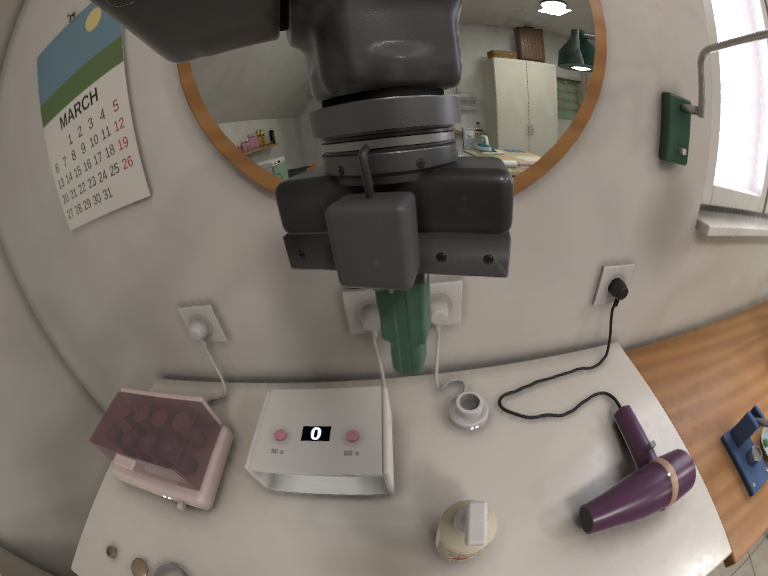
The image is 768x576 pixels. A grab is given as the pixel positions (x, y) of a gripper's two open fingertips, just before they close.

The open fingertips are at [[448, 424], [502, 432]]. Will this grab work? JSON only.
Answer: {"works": false, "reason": "slips"}

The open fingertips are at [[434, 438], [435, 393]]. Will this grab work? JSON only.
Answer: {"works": false, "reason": "misses"}

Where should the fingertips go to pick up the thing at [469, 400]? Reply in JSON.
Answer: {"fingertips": [[441, 410], [493, 417]]}

